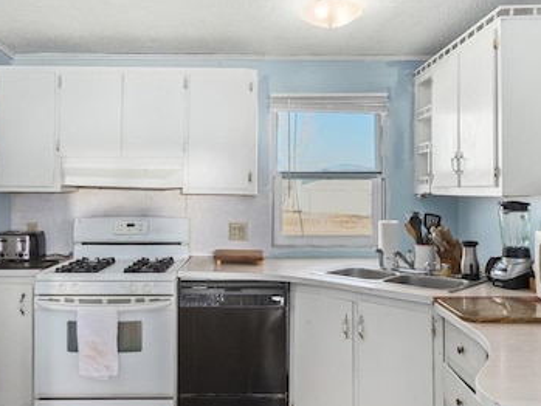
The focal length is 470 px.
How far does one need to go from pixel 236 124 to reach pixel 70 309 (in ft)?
4.93

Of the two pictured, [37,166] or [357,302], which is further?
[37,166]

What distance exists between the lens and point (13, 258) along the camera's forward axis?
303cm

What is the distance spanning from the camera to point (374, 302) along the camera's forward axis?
241 centimetres

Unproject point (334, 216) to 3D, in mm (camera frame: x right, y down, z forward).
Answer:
(458, 89, 3490)

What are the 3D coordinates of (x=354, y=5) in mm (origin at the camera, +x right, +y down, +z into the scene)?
(397, -946, 2226)

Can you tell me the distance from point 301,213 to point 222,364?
1.21 meters

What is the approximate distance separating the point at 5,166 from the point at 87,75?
2.61 ft

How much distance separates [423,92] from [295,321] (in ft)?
5.95

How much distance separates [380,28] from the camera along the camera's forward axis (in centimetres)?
280

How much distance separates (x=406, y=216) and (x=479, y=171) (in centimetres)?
114

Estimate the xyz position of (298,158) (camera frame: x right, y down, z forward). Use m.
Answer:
(0.20, -0.33, 3.45)

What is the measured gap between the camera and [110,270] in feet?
9.46

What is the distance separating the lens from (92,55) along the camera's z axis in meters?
3.36

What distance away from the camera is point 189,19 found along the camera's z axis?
2.63 meters

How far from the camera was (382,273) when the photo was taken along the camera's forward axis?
9.39 ft

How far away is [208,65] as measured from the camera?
338 centimetres

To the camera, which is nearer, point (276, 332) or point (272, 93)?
point (276, 332)

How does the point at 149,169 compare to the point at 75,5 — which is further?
the point at 149,169

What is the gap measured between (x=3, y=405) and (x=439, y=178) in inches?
115

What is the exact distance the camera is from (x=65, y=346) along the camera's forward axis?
2695 mm
